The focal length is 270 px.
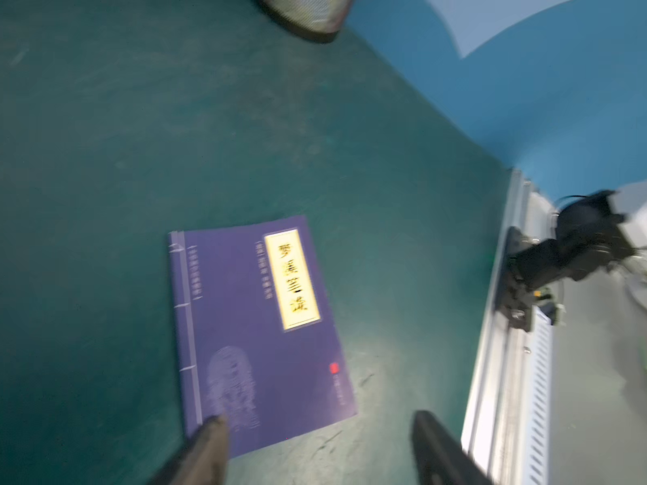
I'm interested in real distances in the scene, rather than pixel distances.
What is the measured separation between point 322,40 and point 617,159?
1.862 ft

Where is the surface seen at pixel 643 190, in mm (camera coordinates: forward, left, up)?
(322, -379, 57)

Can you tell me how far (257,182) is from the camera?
30.1 centimetres

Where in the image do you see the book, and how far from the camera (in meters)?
(250, 335), 0.232 meters

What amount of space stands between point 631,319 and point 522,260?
1.151ft

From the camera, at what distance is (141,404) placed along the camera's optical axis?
18.9 centimetres

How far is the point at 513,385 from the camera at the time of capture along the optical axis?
337 millimetres

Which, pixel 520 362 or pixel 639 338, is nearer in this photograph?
pixel 520 362

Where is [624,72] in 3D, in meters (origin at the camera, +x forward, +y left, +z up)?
(0.430, -0.471, 0.250)

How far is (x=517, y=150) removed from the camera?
555mm

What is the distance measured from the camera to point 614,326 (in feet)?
1.603

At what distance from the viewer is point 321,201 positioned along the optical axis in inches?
12.89

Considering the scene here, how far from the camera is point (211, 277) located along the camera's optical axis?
24.0cm

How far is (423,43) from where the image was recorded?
51.1cm

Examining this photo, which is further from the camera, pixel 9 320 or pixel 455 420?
pixel 455 420

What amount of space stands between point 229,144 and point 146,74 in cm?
11.1

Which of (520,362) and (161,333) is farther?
(520,362)

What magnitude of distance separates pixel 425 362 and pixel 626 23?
0.546 m
